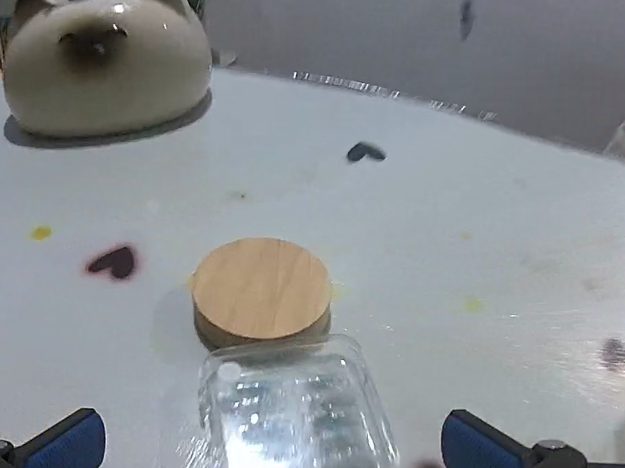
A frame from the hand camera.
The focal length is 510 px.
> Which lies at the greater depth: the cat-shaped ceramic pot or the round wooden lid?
the cat-shaped ceramic pot
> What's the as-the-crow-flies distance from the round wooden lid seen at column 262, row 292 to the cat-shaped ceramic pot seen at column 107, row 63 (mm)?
approx. 218 mm
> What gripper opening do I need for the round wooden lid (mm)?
approx. 67 mm
